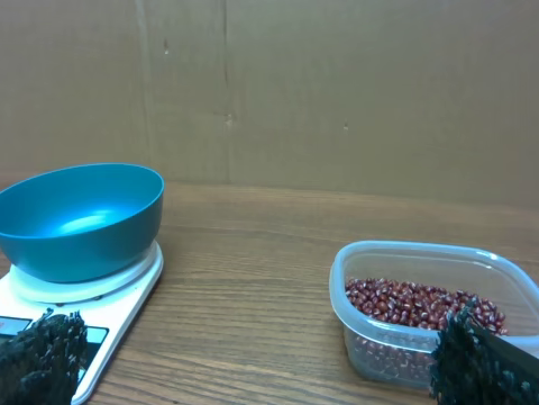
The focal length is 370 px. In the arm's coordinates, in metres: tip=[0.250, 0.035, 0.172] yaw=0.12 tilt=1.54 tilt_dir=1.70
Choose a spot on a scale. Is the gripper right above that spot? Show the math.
Scale: pixel (11, 305)
Going straight down, the gripper lands: below the image
Error right in the image ≈ -0.234 m
Error up in the image ≈ 0.184 m
Image right, in the arm's axes = (cos(yaw), sin(yaw)) = (cos(0.12), sin(0.12)) = (0.993, 0.120)
Image up, in the arm's axes = (-sin(yaw), cos(yaw)) = (-0.120, 0.993)
Move = error right × image right + error up × image up = -0.234 × (0.993, 0.120) + 0.184 × (-0.120, 0.993) = (-0.254, 0.155) m
Target = tip + move = (0.250, 0.035) + (-0.254, 0.155) = (-0.004, 0.190) m
Distance to move = √((-0.254)² + 0.155²) = 0.298 m
Lined up (within 0.02 m)? 0.298 ≥ 0.02, so no
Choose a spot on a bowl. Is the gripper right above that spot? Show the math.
Bowl: pixel (71, 223)
Going straight down, the gripper lands: below the image
Error right in the image ≈ -0.227 m
Error up in the image ≈ 0.295 m
Image right, in the arm's axes = (cos(yaw), sin(yaw)) = (cos(0.12), sin(0.12)) = (0.993, 0.120)
Image up, in the arm's axes = (-sin(yaw), cos(yaw)) = (-0.120, 0.993)
Move = error right × image right + error up × image up = -0.227 × (0.993, 0.120) + 0.295 × (-0.120, 0.993) = (-0.261, 0.266) m
Target = tip + move = (0.250, 0.035) + (-0.261, 0.266) = (-0.011, 0.301) m
Distance to move = √((-0.261)² + 0.266²) = 0.373 m
Lined up (within 0.02 m)? 0.373 ≥ 0.02, so no
